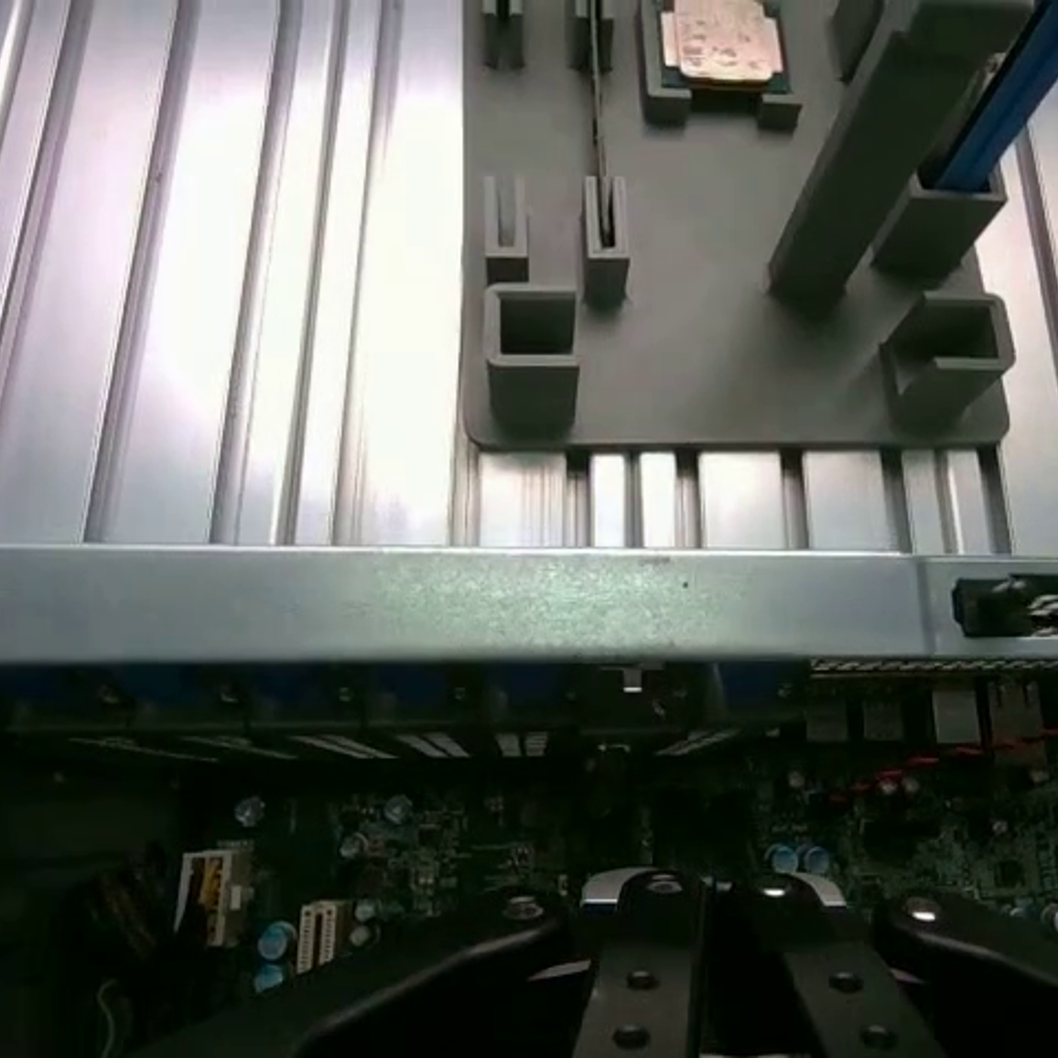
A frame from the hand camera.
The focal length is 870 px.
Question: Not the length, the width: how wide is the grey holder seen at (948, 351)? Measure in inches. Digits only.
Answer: 2.0

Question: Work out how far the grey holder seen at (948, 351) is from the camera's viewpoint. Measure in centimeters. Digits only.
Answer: 32.4

